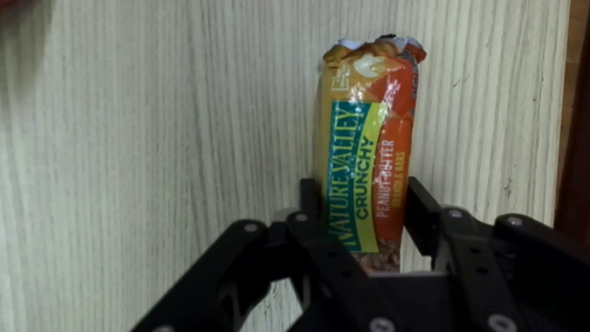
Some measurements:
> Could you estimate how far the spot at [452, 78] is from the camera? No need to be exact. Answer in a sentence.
Relative to the camera, the spot at [452, 78] sits at a depth of 18 cm.
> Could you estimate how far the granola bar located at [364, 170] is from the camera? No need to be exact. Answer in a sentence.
Relative to the camera, the granola bar located at [364, 170] sits at a depth of 15 cm.
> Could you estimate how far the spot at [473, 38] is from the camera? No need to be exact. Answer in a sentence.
Relative to the camera, the spot at [473, 38] sits at a depth of 17 cm.
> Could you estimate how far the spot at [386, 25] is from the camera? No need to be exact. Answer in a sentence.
Relative to the camera, the spot at [386, 25] sits at a depth of 17 cm.
